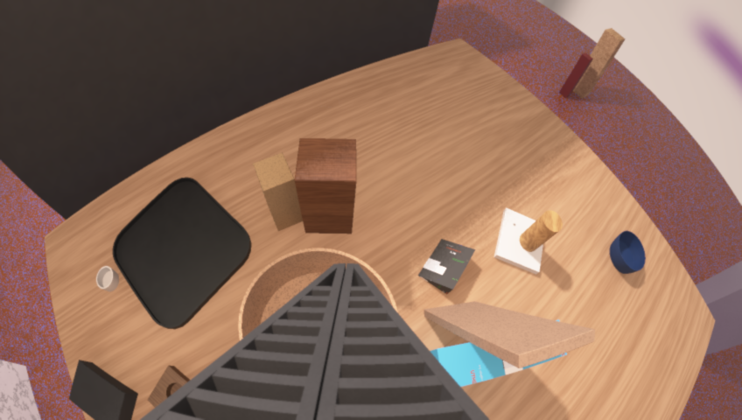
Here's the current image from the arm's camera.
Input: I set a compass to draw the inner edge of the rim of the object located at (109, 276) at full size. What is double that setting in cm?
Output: 3.1
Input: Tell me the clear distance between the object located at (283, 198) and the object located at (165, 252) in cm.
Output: 4.0
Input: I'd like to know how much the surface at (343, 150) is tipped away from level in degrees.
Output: 0
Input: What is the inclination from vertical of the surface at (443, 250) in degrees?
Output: 61
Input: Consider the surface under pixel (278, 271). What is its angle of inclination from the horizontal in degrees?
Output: 88
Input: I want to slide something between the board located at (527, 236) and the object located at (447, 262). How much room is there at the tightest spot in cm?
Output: 4.0
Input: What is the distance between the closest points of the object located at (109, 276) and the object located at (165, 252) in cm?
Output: 0.9
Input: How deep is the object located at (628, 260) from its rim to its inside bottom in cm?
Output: 2.9
